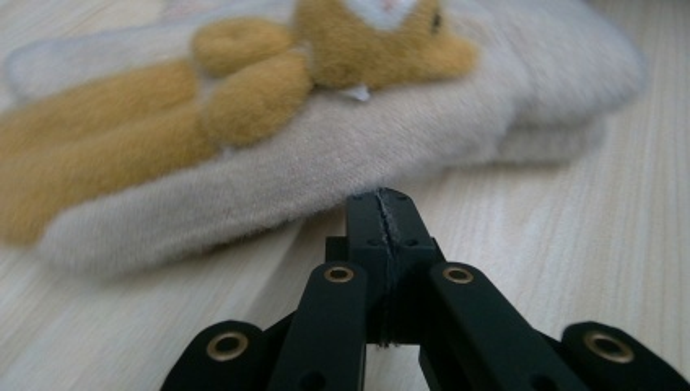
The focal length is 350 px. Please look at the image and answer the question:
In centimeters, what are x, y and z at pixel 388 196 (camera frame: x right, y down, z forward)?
(1.1, 0.0, 9.4)

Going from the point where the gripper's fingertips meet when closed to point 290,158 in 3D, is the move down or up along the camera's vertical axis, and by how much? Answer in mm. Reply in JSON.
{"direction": "up", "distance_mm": 18}

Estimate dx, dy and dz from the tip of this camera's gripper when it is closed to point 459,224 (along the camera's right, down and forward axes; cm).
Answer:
(3.2, 0.3, 1.5)

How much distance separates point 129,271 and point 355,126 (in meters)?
0.08

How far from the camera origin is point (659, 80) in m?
0.17

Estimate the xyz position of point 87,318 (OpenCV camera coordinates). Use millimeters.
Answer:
(-75, 36, 102)

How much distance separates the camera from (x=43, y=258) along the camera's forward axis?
105 millimetres

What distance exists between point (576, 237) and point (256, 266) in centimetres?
11.8

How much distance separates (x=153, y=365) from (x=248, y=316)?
28mm

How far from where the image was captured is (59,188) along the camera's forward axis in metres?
0.10

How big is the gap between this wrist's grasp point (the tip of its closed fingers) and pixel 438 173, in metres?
0.04

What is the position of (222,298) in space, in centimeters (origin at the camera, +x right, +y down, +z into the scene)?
(-3.8, 3.2, 10.9)

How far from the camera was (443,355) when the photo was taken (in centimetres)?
6.6

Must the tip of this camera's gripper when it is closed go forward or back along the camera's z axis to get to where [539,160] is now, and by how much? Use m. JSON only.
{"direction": "forward", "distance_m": 0.029}

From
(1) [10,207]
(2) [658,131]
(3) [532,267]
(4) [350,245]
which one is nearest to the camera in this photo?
(4) [350,245]

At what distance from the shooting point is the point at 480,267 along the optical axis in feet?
0.40

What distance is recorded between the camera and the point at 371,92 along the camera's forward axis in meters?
0.11

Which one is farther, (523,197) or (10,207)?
(523,197)

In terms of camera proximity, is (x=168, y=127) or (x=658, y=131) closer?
(x=168, y=127)

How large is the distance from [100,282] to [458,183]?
12.5cm

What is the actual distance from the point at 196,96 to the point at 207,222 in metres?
0.04

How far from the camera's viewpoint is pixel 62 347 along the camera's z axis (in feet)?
0.32

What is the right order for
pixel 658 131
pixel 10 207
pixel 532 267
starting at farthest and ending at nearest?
pixel 658 131
pixel 532 267
pixel 10 207

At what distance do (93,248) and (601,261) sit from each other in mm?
171

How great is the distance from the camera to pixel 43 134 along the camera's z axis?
0.362 feet

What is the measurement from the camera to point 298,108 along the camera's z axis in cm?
10.6

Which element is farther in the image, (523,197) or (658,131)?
(658,131)
